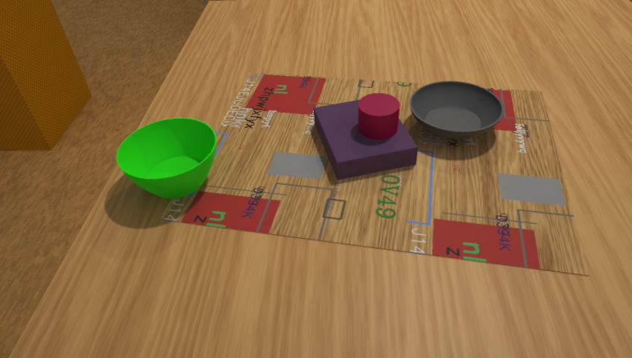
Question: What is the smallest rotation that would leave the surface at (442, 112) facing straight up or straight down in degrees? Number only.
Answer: 0

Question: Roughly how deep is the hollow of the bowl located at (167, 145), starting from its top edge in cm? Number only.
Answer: 4

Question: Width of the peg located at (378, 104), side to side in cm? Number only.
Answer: 4

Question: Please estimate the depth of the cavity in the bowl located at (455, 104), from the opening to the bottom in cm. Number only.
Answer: 2

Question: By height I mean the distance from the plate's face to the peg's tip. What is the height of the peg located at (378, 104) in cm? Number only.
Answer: 3

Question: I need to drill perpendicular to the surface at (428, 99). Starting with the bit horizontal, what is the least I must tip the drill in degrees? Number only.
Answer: 43

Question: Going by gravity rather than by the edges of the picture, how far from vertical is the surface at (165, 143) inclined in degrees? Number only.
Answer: 26

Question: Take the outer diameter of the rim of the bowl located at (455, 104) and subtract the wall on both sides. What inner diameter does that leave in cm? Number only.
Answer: 9

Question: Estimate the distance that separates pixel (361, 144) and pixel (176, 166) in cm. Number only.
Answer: 18

